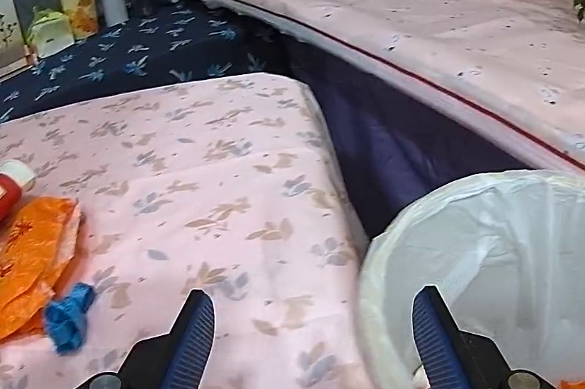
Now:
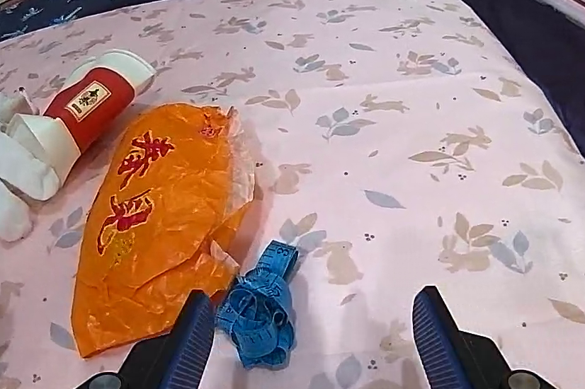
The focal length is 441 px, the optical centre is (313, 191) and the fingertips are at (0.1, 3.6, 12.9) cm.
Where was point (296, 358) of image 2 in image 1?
[82, 349]
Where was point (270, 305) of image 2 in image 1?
[65, 316]
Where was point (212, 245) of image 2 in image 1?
[41, 283]
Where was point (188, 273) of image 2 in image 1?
[27, 299]
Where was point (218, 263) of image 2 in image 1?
[43, 293]
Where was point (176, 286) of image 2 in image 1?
[20, 306]
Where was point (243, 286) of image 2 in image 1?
[54, 307]
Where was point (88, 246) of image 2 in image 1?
out of view
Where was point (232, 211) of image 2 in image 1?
[57, 264]
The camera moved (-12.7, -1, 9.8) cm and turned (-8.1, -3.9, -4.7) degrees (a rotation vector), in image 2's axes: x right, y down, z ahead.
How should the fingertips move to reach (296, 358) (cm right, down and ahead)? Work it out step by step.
Same point in image 1: (82, 349)
Lens distortion: too large to triangulate
Depth ≈ 15.9 cm
Right of the camera ≈ -0.7 cm
Down from the camera ≈ 6.4 cm
Offset = (right, down, depth) - fingertips = (-0.7, 6.4, 15.9) - (0.1, 3.6, 12.9) = (-0.8, 2.8, 3.0) cm
Would closing now pinch that exact spot? no
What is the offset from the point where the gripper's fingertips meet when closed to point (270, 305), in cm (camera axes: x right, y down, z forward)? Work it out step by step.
Same point in image 1: (65, 316)
Lens distortion: too large to triangulate
Depth ≈ 15.5 cm
Right of the camera = (x - centre x) * depth / focal length = (270 - 313) * 15.5 / 441 = -1.5 cm
Down from the camera = (y - centre y) * depth / focal length = (305 - 191) * 15.5 / 441 = 4.0 cm
Offset = (right, down, depth) - fingertips = (-1.5, 4.0, 15.5) - (0.1, 3.6, 12.9) = (-1.6, 0.4, 2.6) cm
Would closing now pinch that exact spot? no
